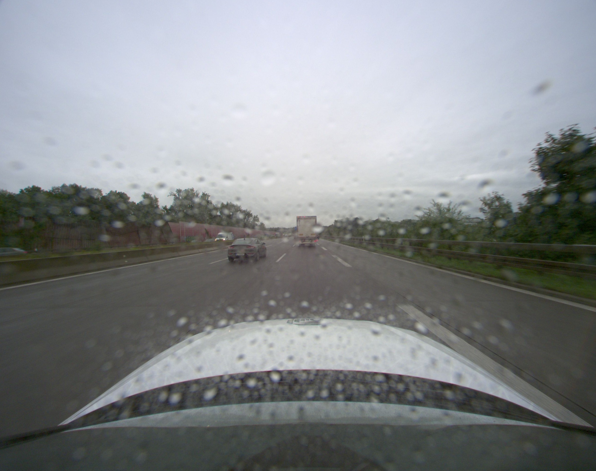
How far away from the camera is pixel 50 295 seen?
6178 mm

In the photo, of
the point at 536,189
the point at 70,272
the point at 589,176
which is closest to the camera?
the point at 589,176

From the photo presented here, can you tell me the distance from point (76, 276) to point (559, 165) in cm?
2053

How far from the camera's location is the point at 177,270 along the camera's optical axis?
10339 millimetres

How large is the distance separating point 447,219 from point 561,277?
618 inches

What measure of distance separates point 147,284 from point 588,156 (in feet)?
54.8

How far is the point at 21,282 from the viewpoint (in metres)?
7.98

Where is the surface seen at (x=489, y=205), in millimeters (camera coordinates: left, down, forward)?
(-11702, -1762, 13951)

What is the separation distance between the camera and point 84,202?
66.6 meters

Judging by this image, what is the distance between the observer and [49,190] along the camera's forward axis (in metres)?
64.0

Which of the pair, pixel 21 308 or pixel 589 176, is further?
pixel 589 176

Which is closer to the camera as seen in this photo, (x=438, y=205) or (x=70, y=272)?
(x=70, y=272)

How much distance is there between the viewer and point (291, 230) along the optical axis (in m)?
27.9

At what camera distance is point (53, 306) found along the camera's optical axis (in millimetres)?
5165

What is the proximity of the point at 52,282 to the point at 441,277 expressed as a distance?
1356cm

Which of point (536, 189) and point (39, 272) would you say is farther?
point (536, 189)

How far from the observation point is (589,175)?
843cm

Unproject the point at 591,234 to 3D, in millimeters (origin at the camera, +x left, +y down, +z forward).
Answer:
(-10755, -9, 8280)

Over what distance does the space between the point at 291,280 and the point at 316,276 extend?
3.69ft

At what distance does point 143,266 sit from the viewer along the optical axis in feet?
39.5

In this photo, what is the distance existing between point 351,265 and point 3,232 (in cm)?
3567

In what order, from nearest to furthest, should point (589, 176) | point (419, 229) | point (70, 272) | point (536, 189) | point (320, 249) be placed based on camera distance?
1. point (589, 176)
2. point (70, 272)
3. point (536, 189)
4. point (419, 229)
5. point (320, 249)

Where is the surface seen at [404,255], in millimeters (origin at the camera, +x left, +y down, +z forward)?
(-6282, 1289, 13674)
